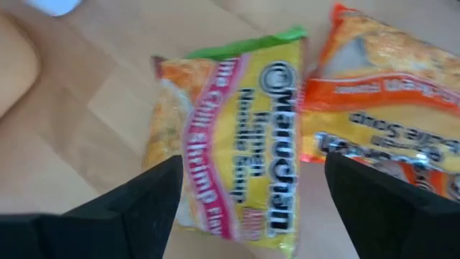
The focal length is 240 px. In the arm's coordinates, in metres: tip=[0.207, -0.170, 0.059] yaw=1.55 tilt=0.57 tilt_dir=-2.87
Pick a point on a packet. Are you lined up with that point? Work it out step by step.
Packet: at (381, 112)
Where the gripper would land: (260, 170)
Error right in the picture ≈ 0.073 m
Error up in the picture ≈ 0.033 m
Picture right, in the arm's axes = (cos(yaw), sin(yaw)) = (cos(1.55), sin(1.55)) = (0.021, 1.000)
Picture up, in the arm's axes = (-sin(yaw), cos(yaw)) = (-1.000, 0.021)
Move = error right × picture right + error up × picture up = 0.073 × (0.021, 1.000) + 0.033 × (-1.000, 0.021) = (-0.031, 0.074) m
New position = tip + move = (0.207, -0.170) + (-0.031, 0.074) = (0.176, -0.096) m
Length of the move = √((-0.031)² + 0.074²) = 0.080 m
Lined up (within 0.02 m)? 0.080 ≥ 0.02, so no
